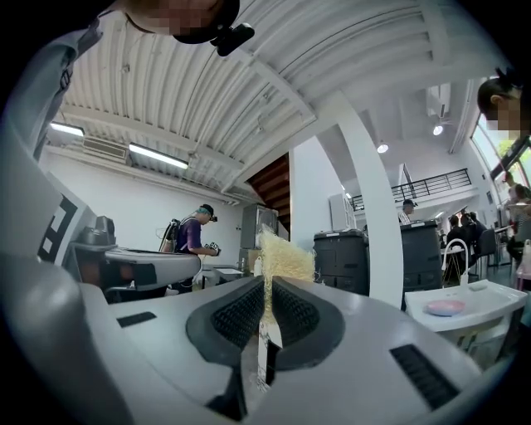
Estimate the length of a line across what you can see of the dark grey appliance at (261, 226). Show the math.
Physical span ≈ 75.9 cm
Opposite edges: (241, 225), (277, 228)
Apparent span = √((277 - 241)² + (228 - 225)²) = 36 px
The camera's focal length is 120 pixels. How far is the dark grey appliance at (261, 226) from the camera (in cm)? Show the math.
Depth = focal length × physical span / apparent span = 120 × 75.9 / 36 = 253.0 cm
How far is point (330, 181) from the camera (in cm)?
297.6
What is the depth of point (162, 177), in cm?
281.0
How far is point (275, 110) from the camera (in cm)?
155.5
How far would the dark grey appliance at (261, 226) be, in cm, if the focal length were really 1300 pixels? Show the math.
Depth = focal length × physical span / apparent span = 1300 × 75.9 / 36 = 2740.8 cm
